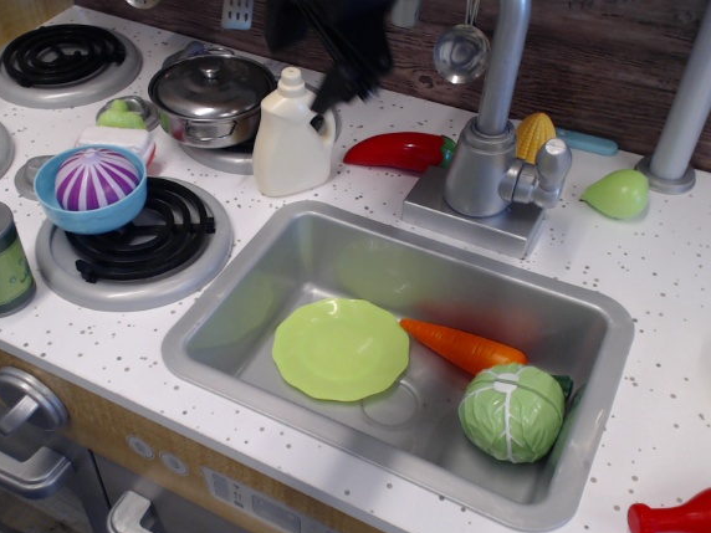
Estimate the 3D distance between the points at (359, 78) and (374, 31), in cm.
2.6
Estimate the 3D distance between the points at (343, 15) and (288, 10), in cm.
6.1
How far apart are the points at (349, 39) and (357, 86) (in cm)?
3.0
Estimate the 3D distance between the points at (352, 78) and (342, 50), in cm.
2.0
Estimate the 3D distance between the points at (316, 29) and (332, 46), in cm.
1.6
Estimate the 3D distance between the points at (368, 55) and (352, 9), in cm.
2.5
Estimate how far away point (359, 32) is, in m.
0.407
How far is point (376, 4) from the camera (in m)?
0.412
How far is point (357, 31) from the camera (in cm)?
40.7
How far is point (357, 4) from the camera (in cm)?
39.9
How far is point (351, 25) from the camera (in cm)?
40.7
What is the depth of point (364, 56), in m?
0.403
